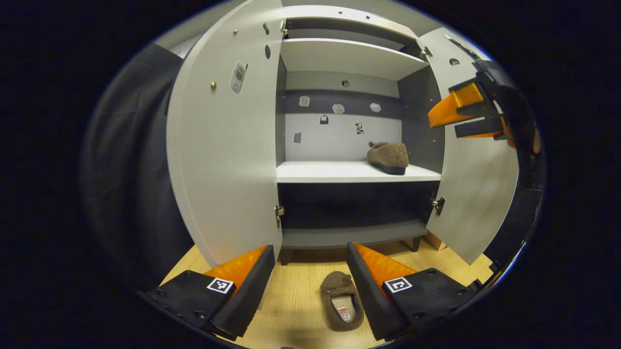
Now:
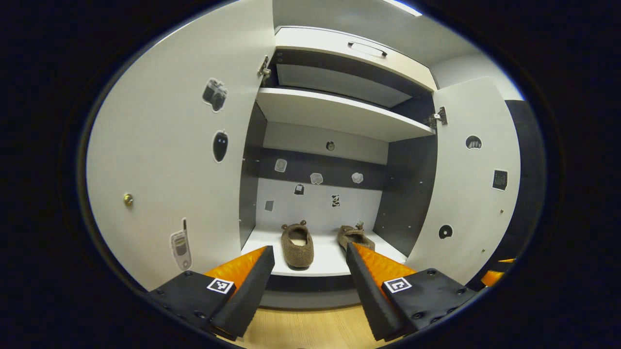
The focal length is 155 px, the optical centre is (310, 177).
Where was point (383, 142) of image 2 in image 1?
[392, 81]
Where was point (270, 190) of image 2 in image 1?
[297, 123]
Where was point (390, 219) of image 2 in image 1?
[414, 144]
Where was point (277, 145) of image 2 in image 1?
[299, 86]
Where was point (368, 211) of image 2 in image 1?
[392, 137]
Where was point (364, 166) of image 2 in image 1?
[379, 98]
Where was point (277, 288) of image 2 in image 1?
[310, 217]
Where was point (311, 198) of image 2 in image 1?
[336, 127]
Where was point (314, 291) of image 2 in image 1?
[350, 218]
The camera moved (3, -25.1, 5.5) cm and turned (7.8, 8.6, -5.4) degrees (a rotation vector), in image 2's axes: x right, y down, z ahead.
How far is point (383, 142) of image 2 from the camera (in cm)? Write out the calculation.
Same point in image 1: (392, 81)
Lens distortion: too large to triangulate
Depth by eye ≈ 64.4 cm
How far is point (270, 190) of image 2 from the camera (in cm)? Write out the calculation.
Same point in image 1: (297, 123)
Lens distortion: too large to triangulate
Depth by eye ≈ 60.2 cm
